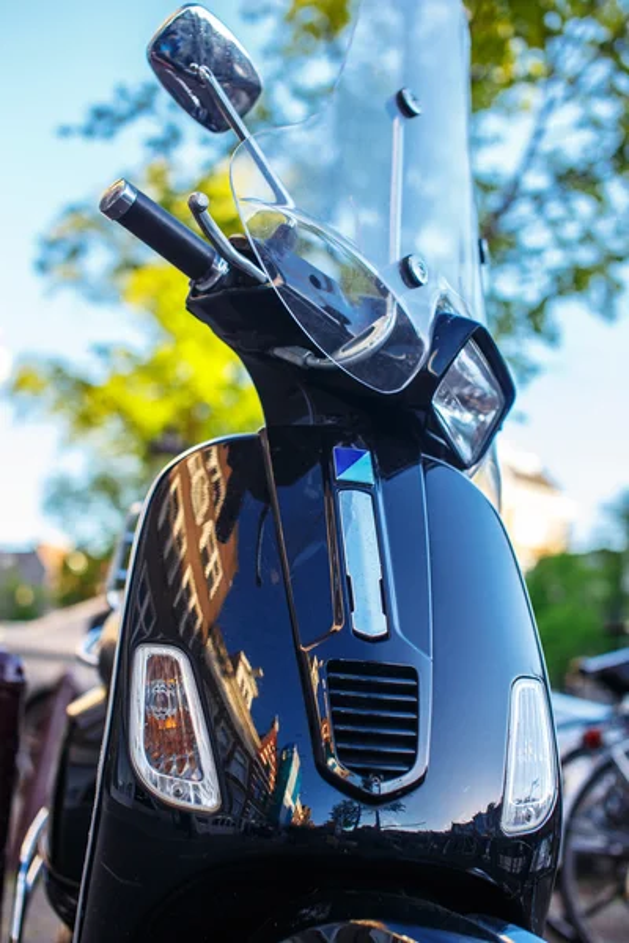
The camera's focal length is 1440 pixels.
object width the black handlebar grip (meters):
0.03
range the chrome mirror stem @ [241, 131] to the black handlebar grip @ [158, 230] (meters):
0.13
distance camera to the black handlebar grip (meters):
1.28
